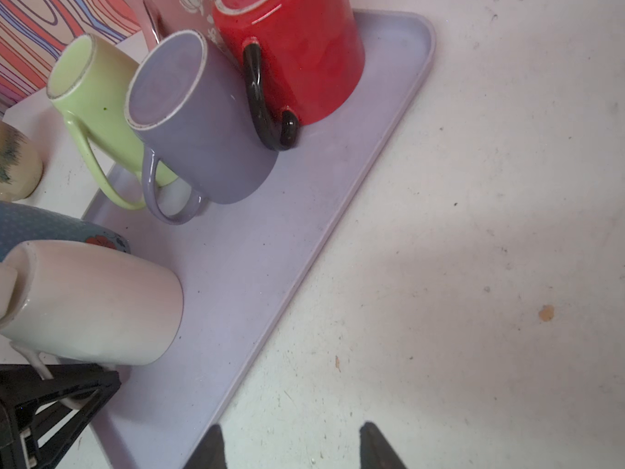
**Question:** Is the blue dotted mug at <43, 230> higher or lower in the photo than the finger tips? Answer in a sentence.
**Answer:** The blue dotted mug at <43, 230> is higher in the photo.

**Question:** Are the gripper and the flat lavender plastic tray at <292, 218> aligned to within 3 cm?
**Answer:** Yes.

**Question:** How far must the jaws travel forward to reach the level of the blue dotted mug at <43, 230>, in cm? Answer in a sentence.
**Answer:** Along the tool axis, the blue dotted mug at <43, 230> sits beyond the tool tip by 17.3 cm.

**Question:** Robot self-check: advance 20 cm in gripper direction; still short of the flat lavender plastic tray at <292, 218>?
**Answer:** No.

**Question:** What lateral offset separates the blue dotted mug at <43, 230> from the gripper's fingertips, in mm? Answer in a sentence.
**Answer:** The arm's lateral step to align the jaws with the blue dotted mug at <43, 230> is 191 mm to the left.

